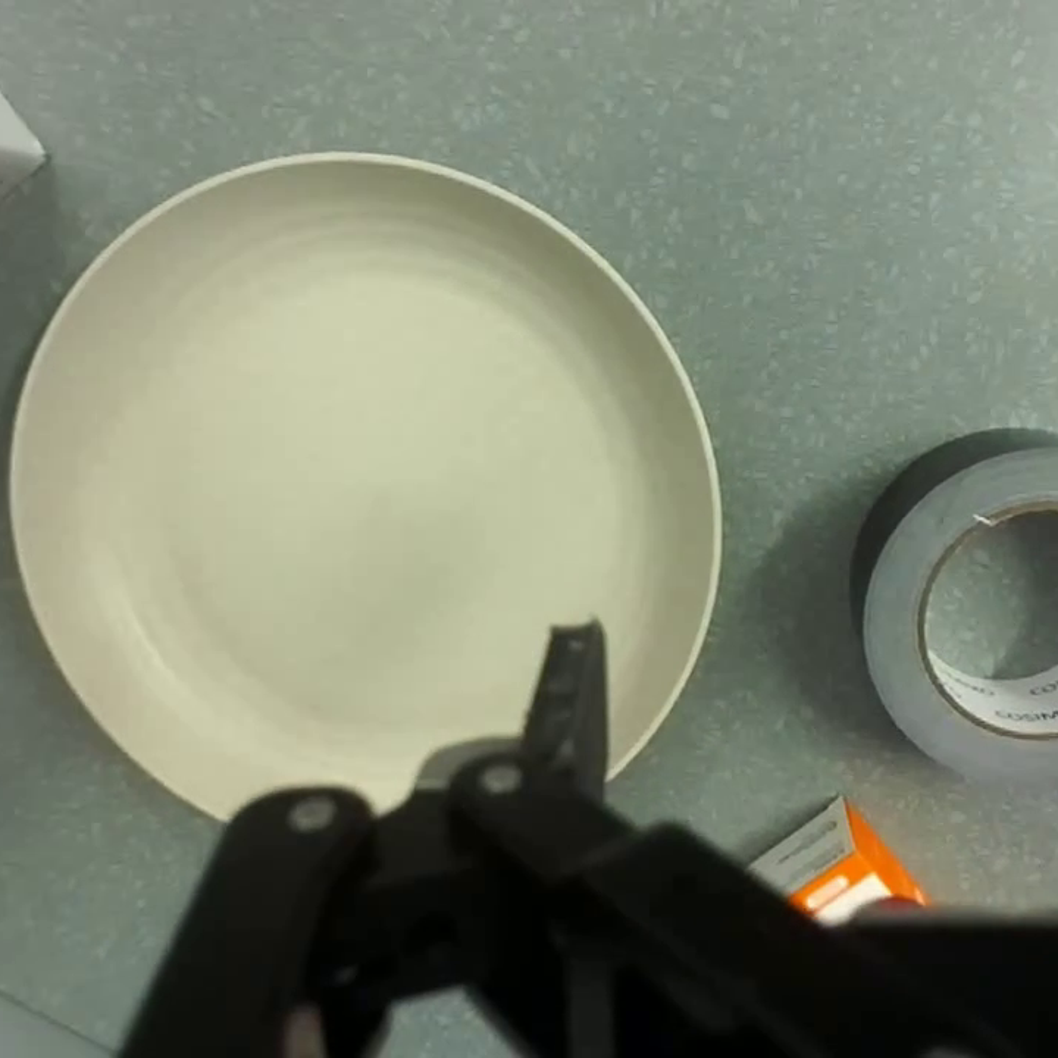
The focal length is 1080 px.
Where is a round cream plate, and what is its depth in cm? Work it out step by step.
Position in the image: (365, 456)
Opposite edges: (10, 529), (706, 428)
Apparent span = √((706 − 10)² + (529 − 428)²) = 703 px
True span ≈ 25.0 cm
Distance = focal length × true span ÷ apparent span = 1080 × 25.0 ÷ 703 = 38.4 cm
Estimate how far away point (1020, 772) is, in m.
0.36
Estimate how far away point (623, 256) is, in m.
0.39
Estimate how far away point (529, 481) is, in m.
0.40
